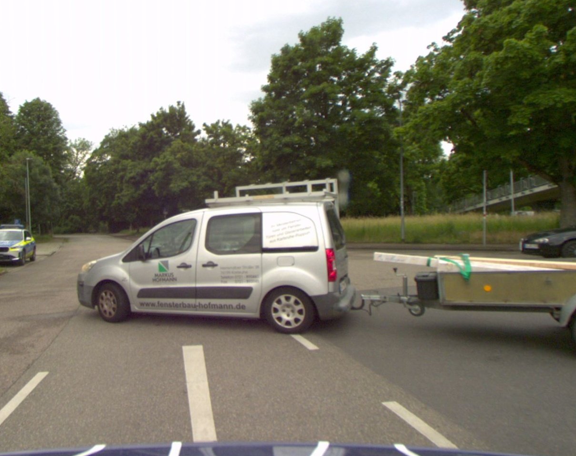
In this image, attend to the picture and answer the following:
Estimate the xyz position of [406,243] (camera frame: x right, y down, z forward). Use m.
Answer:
(5.42, 0.77, 24.04)

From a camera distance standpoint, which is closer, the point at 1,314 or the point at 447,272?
the point at 447,272

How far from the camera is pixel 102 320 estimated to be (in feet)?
20.4

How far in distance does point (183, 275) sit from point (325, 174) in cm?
1869

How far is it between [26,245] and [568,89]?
70.9ft

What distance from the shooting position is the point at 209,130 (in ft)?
103

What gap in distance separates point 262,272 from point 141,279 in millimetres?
1781

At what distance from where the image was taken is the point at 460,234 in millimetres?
23652

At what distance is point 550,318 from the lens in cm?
518

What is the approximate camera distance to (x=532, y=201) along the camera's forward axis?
139 ft

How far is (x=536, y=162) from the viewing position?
72.0ft

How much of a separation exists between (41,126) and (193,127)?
26244 millimetres

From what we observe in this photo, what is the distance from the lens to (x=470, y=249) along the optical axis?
21144 mm

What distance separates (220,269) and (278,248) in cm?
82

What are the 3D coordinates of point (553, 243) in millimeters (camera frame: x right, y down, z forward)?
(6966, 425, 14410)

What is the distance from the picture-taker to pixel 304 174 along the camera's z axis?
28.5 m

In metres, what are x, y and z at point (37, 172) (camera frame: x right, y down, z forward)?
(-29.21, -6.53, 45.04)

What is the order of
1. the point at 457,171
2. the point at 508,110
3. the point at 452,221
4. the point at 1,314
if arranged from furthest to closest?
the point at 452,221, the point at 457,171, the point at 508,110, the point at 1,314

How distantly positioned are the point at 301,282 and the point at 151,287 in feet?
6.99

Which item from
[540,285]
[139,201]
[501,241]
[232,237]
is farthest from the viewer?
[139,201]

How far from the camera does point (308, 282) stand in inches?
218

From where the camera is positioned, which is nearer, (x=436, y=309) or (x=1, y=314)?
(x=436, y=309)

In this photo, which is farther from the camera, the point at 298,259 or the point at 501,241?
the point at 501,241
